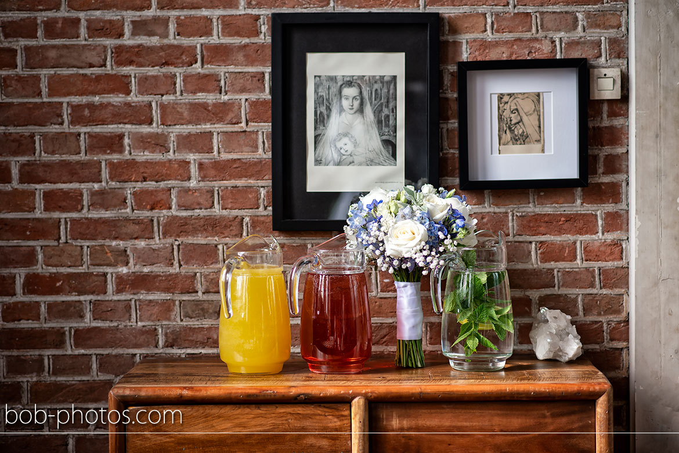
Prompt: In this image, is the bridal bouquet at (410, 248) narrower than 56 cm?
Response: yes

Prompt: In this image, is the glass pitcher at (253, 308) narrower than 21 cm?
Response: yes

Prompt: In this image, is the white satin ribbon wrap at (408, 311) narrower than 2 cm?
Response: no

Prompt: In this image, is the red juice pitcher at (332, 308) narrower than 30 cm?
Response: yes

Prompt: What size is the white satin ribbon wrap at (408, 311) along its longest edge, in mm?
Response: about 111 mm

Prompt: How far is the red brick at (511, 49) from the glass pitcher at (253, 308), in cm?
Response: about 77 cm

